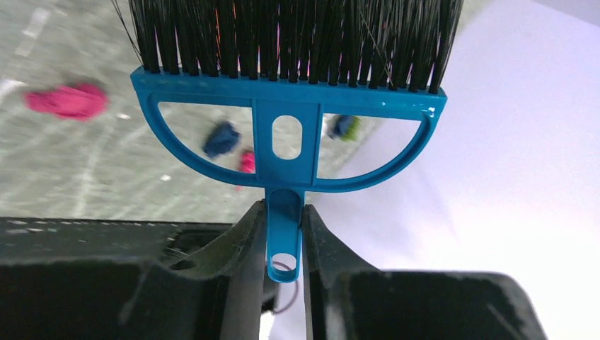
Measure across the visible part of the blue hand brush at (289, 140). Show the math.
Real size ≈ 10.0 cm
Edge pixels: (160, 140), (428, 140)
Size in the image = 428 − 160 = 268 px
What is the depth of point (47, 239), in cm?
31.9
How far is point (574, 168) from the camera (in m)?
0.555
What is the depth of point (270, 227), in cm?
14.7
